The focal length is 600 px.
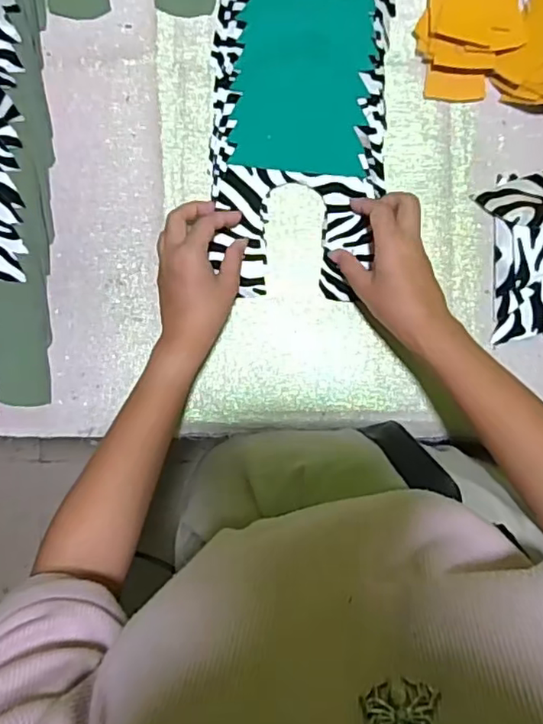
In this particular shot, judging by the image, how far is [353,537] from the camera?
0.942 ft

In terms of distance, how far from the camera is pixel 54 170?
535mm

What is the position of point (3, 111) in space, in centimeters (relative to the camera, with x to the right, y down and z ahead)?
(-24.1, -22.5, 52.3)

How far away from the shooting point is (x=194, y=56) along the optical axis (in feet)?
1.726

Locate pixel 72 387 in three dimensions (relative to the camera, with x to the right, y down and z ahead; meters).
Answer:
(-0.182, 0.023, 0.544)

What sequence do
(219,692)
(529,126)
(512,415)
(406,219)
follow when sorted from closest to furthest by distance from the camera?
(219,692), (512,415), (406,219), (529,126)

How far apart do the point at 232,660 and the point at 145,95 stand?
0.475 meters

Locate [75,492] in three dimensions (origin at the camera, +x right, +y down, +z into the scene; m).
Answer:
(-0.138, 0.092, 0.420)

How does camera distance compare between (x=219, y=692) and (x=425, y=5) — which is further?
(x=425, y=5)

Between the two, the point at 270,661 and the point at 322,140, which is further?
the point at 322,140

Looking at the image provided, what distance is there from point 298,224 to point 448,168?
0.145m

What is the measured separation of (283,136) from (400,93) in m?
0.112

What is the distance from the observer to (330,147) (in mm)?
522

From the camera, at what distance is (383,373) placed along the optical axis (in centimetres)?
54.5

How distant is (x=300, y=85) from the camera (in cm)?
51.8

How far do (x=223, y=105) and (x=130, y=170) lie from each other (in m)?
0.102

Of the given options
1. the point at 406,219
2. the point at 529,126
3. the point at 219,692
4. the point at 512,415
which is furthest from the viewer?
the point at 529,126

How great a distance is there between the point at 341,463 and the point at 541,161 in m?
0.332

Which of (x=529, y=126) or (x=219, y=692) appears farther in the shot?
(x=529, y=126)

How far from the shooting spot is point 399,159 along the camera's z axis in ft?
1.748

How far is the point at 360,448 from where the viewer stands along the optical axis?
431mm

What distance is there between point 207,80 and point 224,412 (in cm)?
30.0

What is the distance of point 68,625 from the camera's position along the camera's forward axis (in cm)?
31.9
